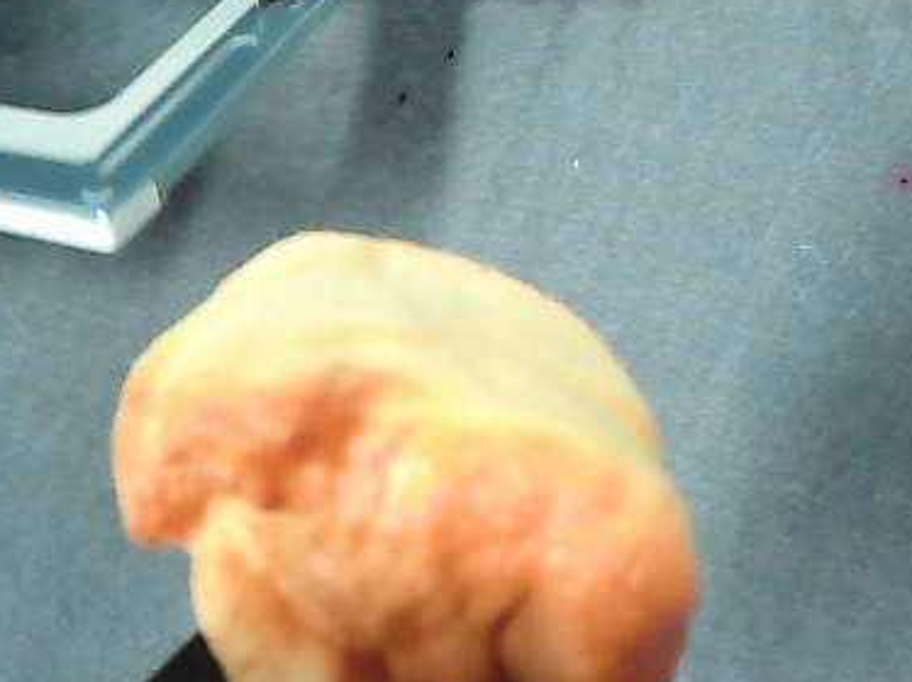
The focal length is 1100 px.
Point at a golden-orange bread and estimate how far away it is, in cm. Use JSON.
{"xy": [398, 459], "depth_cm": 7.8}
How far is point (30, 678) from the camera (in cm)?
33.1
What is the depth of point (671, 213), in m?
0.328
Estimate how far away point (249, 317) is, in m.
0.087
